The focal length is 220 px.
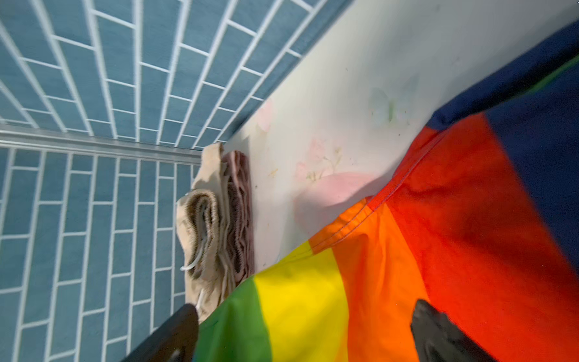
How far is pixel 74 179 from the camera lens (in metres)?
0.511

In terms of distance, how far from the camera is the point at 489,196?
0.115 m

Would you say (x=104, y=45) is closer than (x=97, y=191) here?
Yes

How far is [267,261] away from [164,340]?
27.6 centimetres

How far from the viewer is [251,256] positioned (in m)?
0.378

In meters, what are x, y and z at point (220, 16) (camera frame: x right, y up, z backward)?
(-0.078, 0.174, -0.257)

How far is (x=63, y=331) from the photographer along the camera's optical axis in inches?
17.79

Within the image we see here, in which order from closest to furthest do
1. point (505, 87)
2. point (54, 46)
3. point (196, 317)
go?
point (196, 317) → point (505, 87) → point (54, 46)

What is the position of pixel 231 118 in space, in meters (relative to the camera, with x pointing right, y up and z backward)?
(-0.122, 0.125, -0.480)

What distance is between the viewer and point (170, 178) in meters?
0.615

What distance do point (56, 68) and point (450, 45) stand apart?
1.539 ft

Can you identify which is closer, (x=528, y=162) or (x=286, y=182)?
(x=528, y=162)

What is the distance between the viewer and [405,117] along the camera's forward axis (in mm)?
168

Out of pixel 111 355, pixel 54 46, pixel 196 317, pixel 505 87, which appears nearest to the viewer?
pixel 196 317

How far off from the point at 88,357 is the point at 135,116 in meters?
0.469

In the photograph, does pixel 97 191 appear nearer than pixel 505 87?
No

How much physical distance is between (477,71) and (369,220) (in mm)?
115

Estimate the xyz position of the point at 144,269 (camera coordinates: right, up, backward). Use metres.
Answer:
(-0.348, -0.201, -0.541)

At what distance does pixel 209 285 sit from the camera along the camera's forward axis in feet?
1.096

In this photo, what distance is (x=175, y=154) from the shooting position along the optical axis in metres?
0.614

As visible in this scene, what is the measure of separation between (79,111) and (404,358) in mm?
589

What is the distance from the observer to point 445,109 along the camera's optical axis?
14.3cm

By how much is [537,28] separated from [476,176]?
77mm
